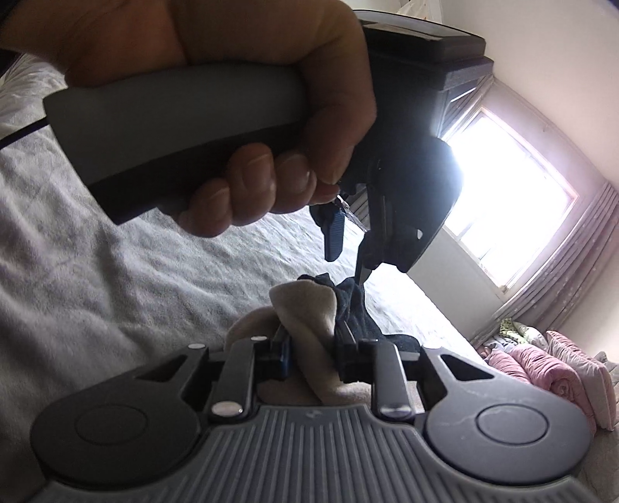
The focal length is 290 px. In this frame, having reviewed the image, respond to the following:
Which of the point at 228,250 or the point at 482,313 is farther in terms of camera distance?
the point at 482,313

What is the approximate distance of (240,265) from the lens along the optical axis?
0.271 meters

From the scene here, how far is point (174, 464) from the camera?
0.126 feet

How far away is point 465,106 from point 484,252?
57.99 inches

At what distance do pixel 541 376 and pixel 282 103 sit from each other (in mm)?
1243

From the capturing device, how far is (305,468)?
0.041 meters

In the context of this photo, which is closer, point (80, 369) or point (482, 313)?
point (80, 369)

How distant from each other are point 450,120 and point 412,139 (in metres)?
2.908

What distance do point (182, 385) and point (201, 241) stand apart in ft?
0.665

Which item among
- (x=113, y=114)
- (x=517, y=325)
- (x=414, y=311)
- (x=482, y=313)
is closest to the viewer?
(x=113, y=114)

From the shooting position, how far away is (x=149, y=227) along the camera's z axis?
20.2cm

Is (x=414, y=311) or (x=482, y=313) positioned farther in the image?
(x=482, y=313)

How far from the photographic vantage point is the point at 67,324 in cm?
9.5

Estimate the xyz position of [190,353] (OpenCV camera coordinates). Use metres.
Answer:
(-0.038, 0.031, 0.083)

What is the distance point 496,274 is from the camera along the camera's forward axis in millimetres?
2388

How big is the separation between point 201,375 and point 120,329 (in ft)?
0.254

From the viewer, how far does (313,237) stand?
57.3 centimetres

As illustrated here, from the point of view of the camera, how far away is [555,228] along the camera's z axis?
2.006 meters

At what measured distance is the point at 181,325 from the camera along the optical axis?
15.8 centimetres

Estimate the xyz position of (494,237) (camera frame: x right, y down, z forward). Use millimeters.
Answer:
(1799, -196, 2420)

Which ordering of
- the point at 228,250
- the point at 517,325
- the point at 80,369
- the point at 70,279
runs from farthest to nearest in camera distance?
the point at 517,325
the point at 228,250
the point at 70,279
the point at 80,369

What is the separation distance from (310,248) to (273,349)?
40.1 centimetres

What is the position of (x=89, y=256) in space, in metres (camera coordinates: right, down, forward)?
(-0.130, 0.000, 0.132)
